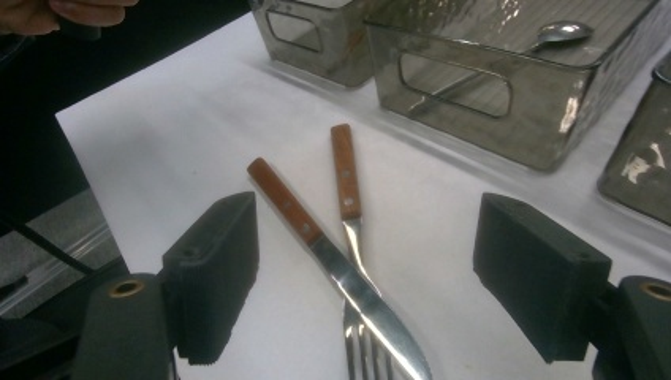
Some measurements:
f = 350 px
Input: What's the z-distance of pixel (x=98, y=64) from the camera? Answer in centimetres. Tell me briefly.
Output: About 92.4 cm from the camera.
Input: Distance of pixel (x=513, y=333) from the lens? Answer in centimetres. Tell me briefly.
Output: I'd say 16.5 cm.
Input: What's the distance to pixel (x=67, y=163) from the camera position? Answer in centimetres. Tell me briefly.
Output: I'd say 108.5 cm.
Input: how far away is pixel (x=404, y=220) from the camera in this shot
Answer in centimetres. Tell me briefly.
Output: The depth is 22.1 cm.
